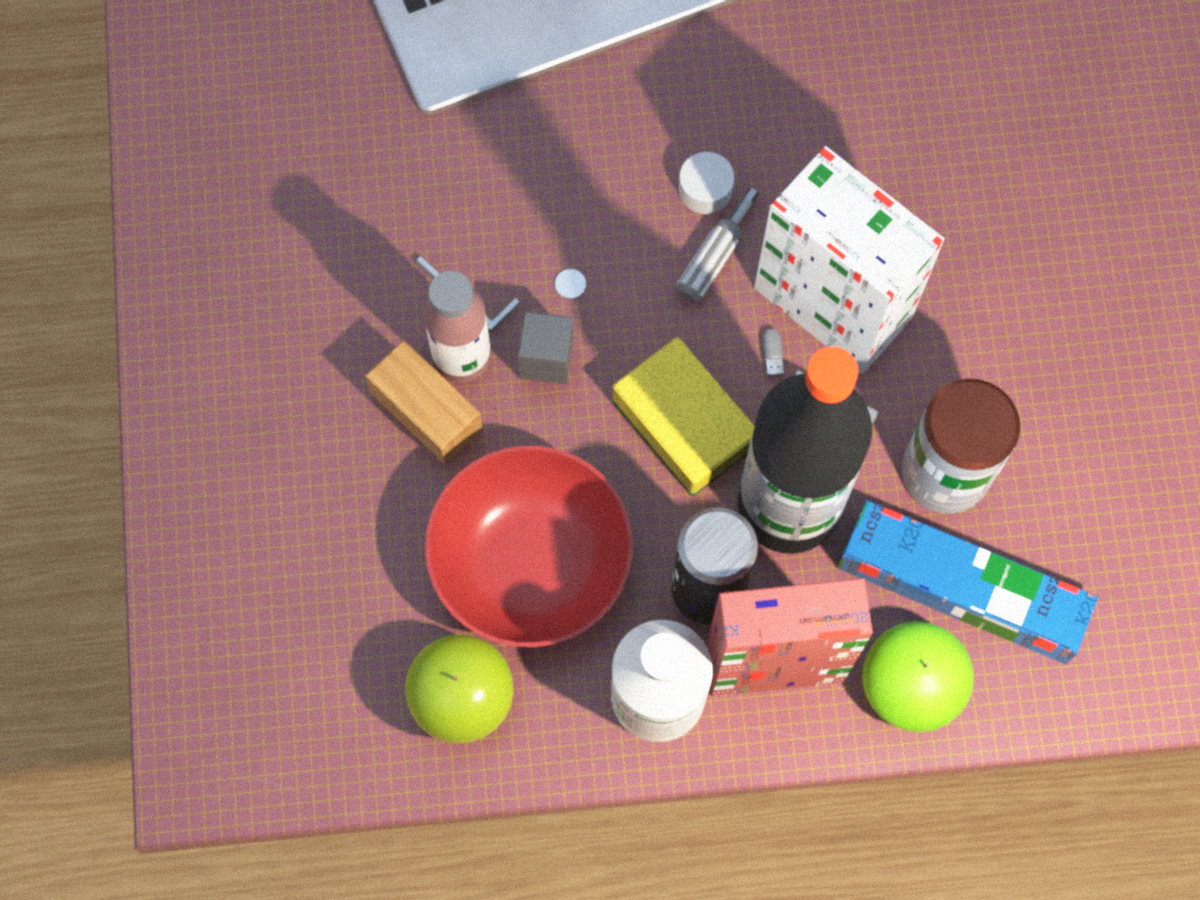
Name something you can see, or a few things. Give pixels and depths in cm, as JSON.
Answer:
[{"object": "can", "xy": [960, 445], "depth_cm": 147.1}, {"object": "box", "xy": [845, 258], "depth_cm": 147.0}]

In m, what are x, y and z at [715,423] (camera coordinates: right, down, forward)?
(0.084, -0.019, 1.564)

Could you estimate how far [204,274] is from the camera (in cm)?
163.6

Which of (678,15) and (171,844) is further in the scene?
(678,15)

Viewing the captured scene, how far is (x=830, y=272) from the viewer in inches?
59.06

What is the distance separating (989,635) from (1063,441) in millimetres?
159

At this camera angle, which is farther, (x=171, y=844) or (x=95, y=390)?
(x=95, y=390)

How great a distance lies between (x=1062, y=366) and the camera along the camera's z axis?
1.617 metres

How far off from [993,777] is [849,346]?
713 mm

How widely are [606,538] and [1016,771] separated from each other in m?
0.756

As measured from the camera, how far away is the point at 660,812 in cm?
212.7

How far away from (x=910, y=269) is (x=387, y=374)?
38.5cm

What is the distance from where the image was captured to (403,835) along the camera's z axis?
212.0 cm

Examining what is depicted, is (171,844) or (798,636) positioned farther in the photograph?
(171,844)

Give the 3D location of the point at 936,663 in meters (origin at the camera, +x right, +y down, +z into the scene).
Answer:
(0.231, 0.146, 1.480)

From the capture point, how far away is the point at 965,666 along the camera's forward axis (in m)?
1.490

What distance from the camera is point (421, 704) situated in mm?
1482

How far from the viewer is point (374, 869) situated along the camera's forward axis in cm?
211.0
